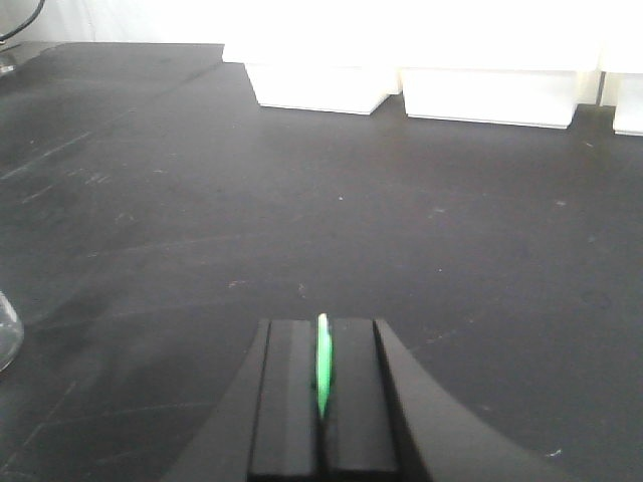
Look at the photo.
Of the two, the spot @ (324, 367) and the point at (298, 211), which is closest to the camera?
The spot @ (324, 367)
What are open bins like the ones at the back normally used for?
They are normally used for storing and sorting small items.
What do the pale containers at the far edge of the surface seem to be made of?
Probably plastic
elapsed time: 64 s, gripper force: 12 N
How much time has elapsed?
64 s
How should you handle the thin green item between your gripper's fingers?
Hold it with a gentle but steady grip so that it doesn't slip or bend.
